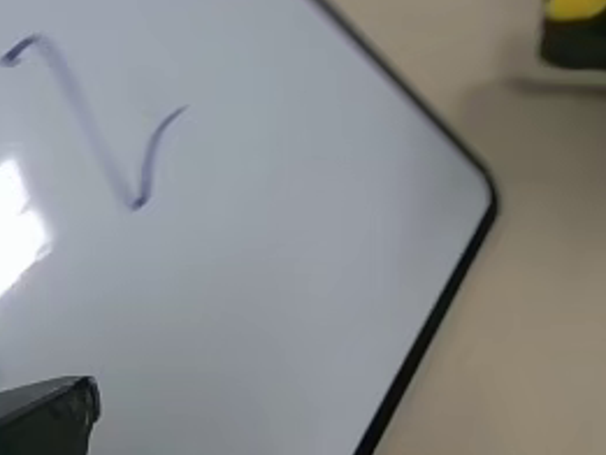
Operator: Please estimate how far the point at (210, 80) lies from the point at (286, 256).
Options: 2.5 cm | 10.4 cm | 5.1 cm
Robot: 5.1 cm
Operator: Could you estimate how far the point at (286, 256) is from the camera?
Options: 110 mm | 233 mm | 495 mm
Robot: 233 mm
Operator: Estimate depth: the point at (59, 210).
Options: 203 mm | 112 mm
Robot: 203 mm
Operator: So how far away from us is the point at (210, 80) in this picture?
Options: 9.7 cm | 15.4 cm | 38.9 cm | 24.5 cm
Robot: 24.5 cm
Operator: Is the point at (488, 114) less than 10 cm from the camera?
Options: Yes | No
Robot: No
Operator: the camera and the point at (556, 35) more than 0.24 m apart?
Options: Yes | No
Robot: Yes
